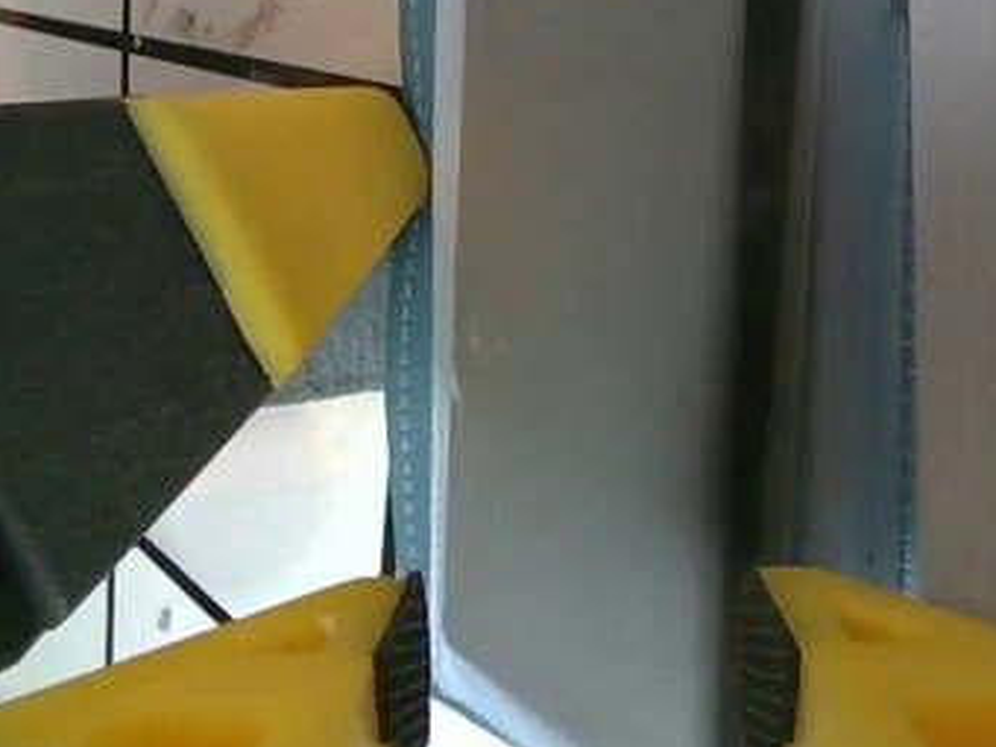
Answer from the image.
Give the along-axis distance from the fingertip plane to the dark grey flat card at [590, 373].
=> Approximately 2.8 centimeters.
